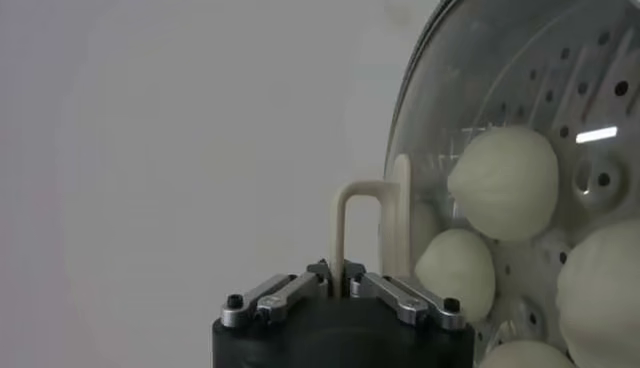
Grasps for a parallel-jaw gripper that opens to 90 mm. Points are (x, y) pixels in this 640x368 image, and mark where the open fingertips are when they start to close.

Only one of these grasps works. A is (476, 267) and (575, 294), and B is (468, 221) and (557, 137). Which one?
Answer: B

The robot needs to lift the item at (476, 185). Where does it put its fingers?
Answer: [[499, 254], [514, 111]]

